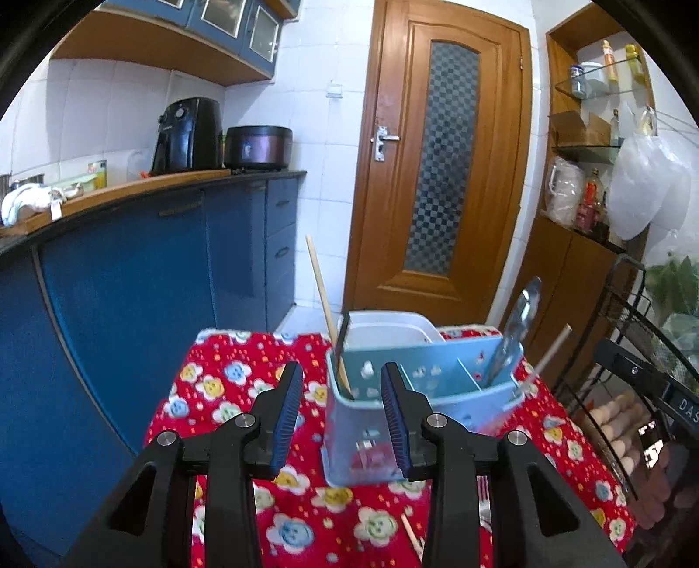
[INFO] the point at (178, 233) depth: 52.7 centimetres
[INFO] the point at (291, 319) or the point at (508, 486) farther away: the point at (291, 319)
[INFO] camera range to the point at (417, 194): 122.5 centimetres
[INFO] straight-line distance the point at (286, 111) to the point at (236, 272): 92.6 centimetres
